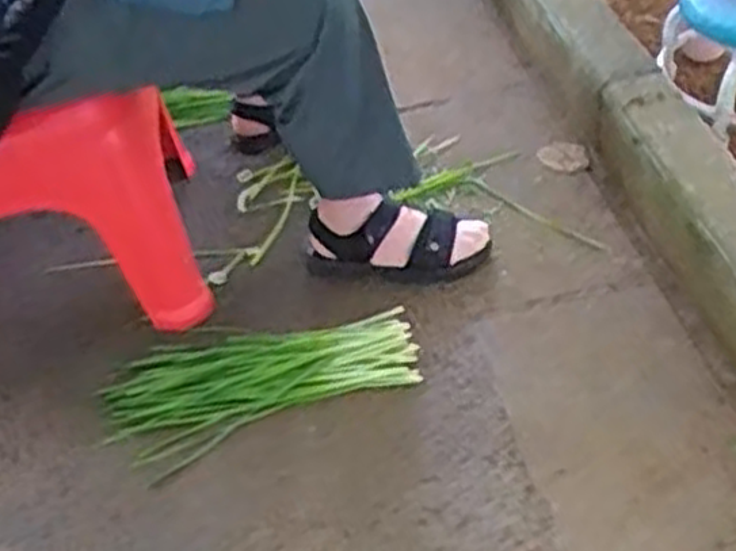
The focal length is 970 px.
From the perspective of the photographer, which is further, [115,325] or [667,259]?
[115,325]

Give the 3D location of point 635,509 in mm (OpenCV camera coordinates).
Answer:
(258, 226, 945)

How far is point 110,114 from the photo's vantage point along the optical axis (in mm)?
1016

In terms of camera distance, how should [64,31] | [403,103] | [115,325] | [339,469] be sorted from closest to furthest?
[64,31] → [339,469] → [115,325] → [403,103]

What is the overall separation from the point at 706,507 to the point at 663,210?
13.85 inches

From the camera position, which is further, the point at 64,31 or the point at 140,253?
the point at 140,253

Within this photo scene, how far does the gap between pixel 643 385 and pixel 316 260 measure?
431mm

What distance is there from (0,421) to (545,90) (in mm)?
889

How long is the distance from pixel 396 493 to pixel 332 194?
1.155 ft

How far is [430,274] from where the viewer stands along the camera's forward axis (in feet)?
3.933

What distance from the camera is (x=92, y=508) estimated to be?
1028 mm

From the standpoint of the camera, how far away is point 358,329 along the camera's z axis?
44.08 inches

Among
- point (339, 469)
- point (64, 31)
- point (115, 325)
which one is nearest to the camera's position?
point (64, 31)

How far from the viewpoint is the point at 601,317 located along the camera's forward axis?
1.150 meters

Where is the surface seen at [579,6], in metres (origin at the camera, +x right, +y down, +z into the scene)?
(0.316, -0.403, 1.439)

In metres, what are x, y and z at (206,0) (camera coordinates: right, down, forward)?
(-0.151, -0.257, 0.899)

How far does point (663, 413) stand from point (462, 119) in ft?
1.945

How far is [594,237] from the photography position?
1251 millimetres

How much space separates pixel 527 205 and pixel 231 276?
40.9cm

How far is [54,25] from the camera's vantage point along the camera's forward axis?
90.0cm

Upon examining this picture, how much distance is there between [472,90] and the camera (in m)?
1.511

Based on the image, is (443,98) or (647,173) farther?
(443,98)

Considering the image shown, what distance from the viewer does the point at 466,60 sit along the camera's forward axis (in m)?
1.577
